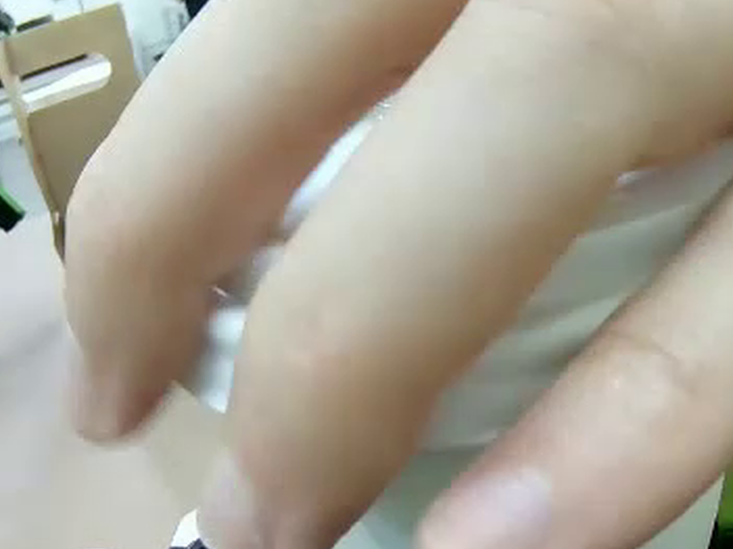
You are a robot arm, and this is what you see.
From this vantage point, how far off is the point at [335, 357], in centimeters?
It's about 6.5 cm away.

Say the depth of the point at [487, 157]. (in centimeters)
Approximately 6.1 cm.

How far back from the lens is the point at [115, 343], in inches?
3.2 in or so.

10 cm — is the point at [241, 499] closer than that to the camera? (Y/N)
Y

